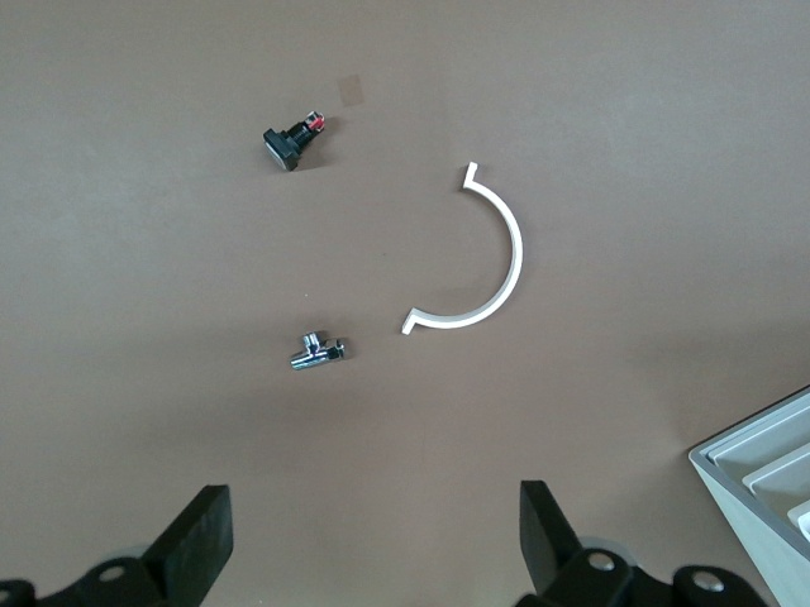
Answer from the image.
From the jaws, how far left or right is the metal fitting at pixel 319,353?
9.0 cm to the left
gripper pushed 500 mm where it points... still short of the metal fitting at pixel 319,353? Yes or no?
No
